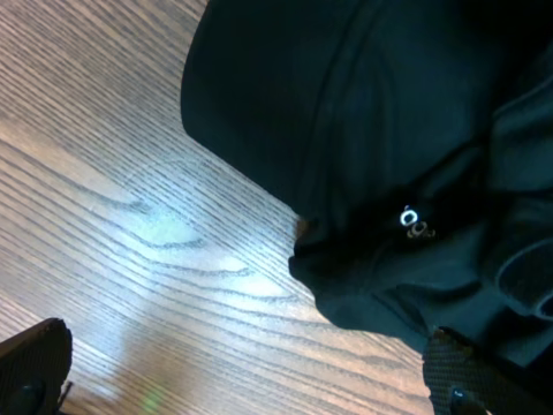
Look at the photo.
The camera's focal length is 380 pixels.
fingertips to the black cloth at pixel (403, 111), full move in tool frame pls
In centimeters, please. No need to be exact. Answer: 6 to the right / 4 up / 8 forward
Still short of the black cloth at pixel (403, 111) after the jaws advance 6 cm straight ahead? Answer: Yes.
